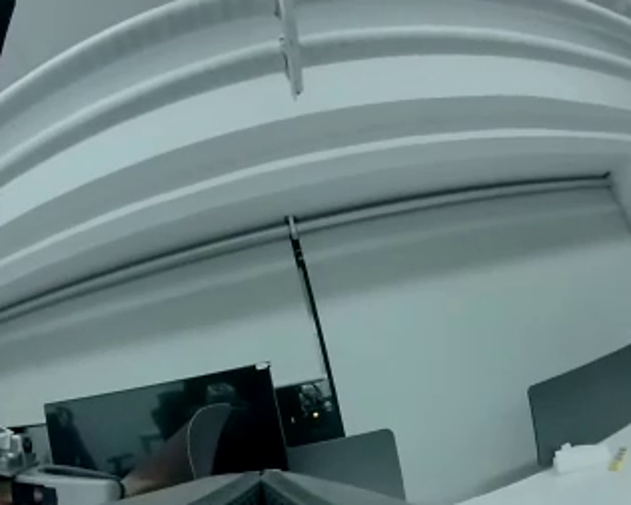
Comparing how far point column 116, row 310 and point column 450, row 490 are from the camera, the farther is point column 116, row 310.
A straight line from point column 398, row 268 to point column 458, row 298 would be 25.7cm long.
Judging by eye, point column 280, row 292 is 112.9cm from the camera.
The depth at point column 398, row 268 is 117.0cm.
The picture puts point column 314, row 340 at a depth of 105.5cm.
